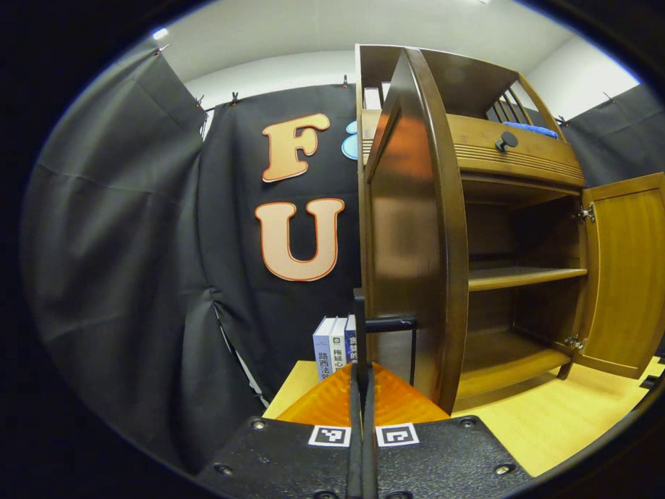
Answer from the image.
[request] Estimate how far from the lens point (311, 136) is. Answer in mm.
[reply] I'd say 805mm.
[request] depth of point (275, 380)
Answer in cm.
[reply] It's about 90.0cm away.
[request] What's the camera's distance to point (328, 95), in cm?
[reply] 81.7cm from the camera.
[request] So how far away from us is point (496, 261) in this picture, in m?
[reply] That's 0.643m.
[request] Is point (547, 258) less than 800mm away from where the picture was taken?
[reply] yes
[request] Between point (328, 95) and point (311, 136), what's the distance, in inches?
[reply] That's roughly 11.2in.
